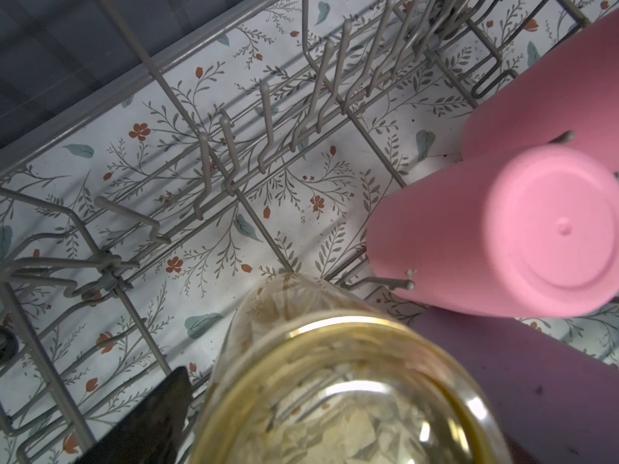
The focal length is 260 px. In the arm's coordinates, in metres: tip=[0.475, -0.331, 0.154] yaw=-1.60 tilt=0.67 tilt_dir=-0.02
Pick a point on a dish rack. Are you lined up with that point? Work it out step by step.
Dish rack: pixel (455, 20)
Going straight down, the gripper lands at: (304, 329)
Gap right in the image ≈ 0.146 m
Gap up in the image ≈ 0.263 m
Image right, in the arm's axes = (cos(yaw), sin(yaw)) = (cos(-1.60), sin(-1.60)) = (-0.029, -1.000)
Image up, in the arm's axes = (-sin(yaw), cos(yaw)) = (1.000, -0.029)
Move = gap right × image right + gap up × image up = 0.146 × (-0.029, -1.000) + 0.263 × (1.000, -0.029) = (0.259, -0.154) m
Goal = tip + move = (0.475, -0.331) + (0.259, -0.154) = (0.734, -0.485) m
Length of the move = √(0.259² + (-0.154)²) = 0.301 m
Lined up (within 0.02 m)? 0.301 ≥ 0.02, so no
